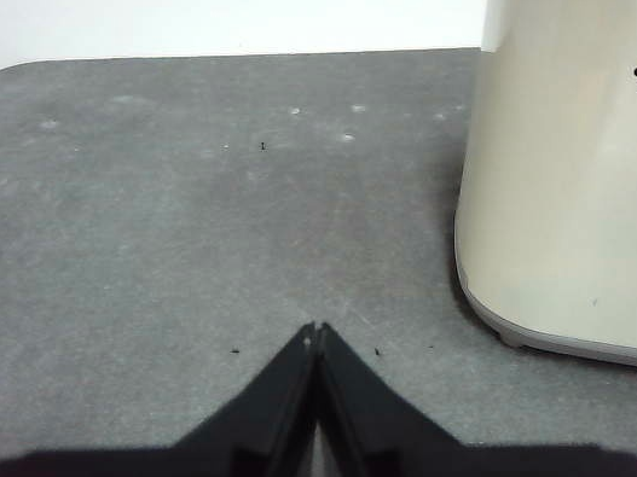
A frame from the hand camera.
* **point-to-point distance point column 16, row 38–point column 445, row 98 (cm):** 52.8
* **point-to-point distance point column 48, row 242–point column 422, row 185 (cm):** 26.4
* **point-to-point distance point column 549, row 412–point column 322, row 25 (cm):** 56.4
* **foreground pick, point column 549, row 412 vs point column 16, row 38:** point column 549, row 412
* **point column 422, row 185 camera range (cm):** 41.4
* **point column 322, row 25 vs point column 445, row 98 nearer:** point column 445, row 98
